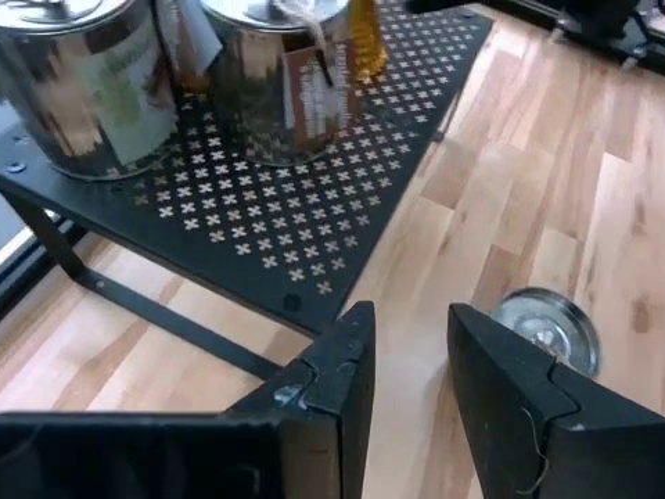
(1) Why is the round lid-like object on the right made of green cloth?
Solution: It isn't; it's shiny, silvery and looks metallic.
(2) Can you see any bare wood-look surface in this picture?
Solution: Yes, there is a light wood-look surface with plank patterns.
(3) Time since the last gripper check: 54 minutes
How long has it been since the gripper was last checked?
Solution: 54 minutes
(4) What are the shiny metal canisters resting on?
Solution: A black perforated metal rack
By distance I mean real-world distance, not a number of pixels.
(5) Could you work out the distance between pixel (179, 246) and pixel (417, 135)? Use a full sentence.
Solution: The estimated distance from pixel (417, 135) to pixel (179, 246) is 16.6 centimetres.
